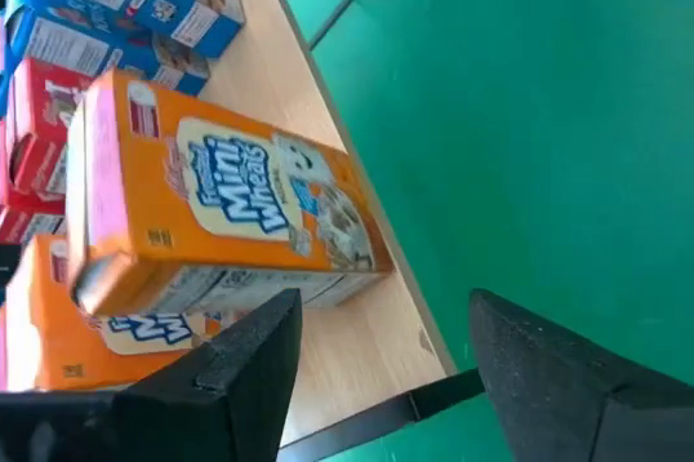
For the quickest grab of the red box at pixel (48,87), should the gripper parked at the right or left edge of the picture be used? left
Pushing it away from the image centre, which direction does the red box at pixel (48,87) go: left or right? left
